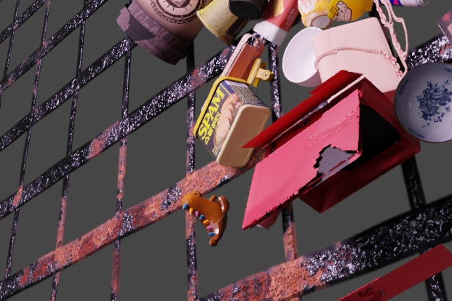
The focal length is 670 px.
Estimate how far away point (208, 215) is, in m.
1.14
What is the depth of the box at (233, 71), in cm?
129.9
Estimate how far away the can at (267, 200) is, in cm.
111.5
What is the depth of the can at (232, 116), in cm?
123.1
